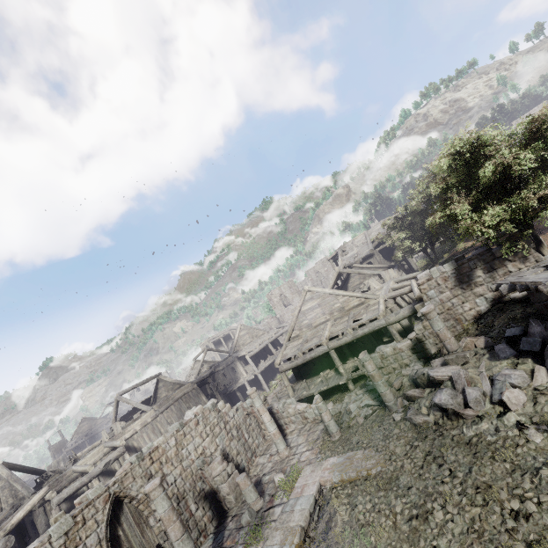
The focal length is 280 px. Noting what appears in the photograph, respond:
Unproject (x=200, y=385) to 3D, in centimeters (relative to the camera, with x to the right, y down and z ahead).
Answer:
(-838, 1289, 3228)

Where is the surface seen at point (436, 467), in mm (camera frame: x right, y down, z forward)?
(5054, 6029, 8712)

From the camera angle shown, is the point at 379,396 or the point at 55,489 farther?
the point at 55,489

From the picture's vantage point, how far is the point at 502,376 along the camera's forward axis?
8.98 metres

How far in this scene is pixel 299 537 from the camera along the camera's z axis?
30.3ft

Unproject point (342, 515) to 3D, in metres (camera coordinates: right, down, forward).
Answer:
(2.35, 8.29, 9.62)

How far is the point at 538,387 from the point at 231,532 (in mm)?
12823

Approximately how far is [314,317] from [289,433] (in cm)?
805

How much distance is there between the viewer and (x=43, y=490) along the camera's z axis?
1702 cm

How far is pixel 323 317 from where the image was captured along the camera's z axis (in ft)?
70.3

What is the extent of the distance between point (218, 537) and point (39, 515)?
45.9 ft

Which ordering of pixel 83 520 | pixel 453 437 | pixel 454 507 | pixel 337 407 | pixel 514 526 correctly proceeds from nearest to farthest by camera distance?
pixel 514 526 → pixel 454 507 → pixel 453 437 → pixel 83 520 → pixel 337 407

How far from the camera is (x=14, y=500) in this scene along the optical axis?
65.6 ft

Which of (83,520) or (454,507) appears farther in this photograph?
(83,520)

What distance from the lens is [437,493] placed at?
26.3 ft

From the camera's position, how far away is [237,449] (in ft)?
53.6

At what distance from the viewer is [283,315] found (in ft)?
180

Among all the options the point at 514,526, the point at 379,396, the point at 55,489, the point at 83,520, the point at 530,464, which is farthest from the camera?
the point at 55,489

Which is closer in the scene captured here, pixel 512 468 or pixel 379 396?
pixel 512 468

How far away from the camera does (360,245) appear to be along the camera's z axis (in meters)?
38.6

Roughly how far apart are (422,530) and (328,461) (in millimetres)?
5265

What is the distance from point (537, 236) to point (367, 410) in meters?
11.6

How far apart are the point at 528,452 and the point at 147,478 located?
1364 cm
